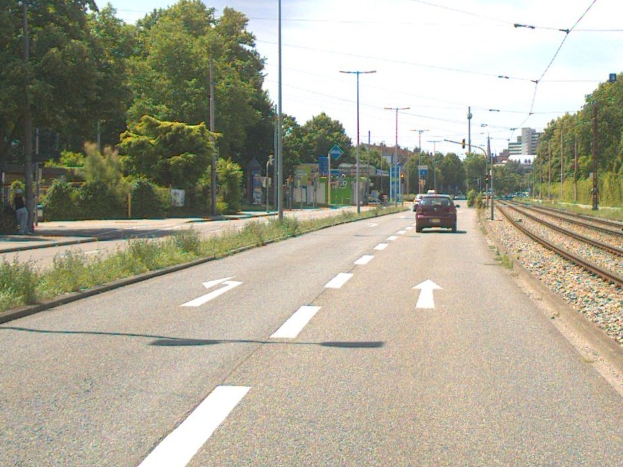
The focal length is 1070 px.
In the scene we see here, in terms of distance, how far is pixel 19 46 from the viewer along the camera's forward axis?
50933 mm

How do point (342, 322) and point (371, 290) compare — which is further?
point (371, 290)

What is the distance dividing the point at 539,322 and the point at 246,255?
1487cm

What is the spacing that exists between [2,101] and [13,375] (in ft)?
119

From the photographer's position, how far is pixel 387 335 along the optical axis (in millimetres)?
11134

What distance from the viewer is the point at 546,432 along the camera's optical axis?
6700 millimetres

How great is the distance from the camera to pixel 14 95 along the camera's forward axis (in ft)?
142

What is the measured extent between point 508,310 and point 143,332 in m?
4.91

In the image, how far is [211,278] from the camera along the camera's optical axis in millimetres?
19513

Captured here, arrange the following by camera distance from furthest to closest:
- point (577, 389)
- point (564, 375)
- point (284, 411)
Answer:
point (564, 375) → point (577, 389) → point (284, 411)

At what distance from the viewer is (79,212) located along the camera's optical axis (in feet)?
216

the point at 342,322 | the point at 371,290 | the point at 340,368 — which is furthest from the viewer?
the point at 371,290

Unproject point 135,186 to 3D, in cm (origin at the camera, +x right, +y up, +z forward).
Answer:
(-1156, 301, 7276)

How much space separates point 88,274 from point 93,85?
1169 inches

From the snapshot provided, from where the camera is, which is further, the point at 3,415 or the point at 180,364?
the point at 180,364

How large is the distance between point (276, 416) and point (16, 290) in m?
7.63

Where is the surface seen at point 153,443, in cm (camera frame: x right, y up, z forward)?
(-91, -116, 644)

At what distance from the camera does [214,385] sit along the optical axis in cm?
833

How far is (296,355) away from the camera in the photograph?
32.2 feet

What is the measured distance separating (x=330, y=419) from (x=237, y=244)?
71.6 ft

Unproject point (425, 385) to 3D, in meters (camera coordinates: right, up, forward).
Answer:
(0.88, -1.12, 8.26)

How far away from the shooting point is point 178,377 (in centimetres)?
870

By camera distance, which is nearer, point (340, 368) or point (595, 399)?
point (595, 399)
